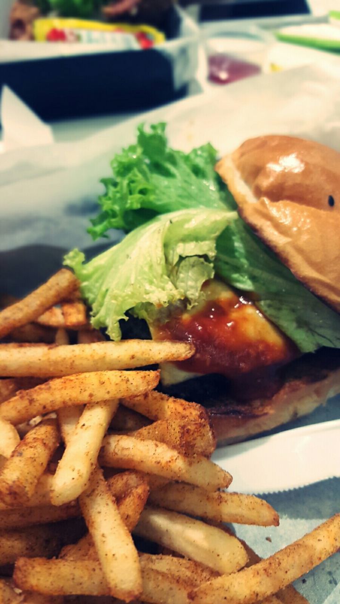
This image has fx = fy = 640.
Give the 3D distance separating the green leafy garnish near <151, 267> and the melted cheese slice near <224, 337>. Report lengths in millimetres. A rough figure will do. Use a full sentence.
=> The vector from the green leafy garnish near <151, 267> to the melted cheese slice near <224, 337> has a length of 48 millimeters.
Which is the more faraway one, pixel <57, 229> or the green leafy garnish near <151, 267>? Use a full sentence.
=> Of pixel <57, 229> and the green leafy garnish near <151, 267>, the camera is farther from pixel <57, 229>.
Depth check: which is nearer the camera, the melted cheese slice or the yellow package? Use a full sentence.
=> Looking at the melted cheese slice and the yellow package, what sits nearer the lens is the melted cheese slice.
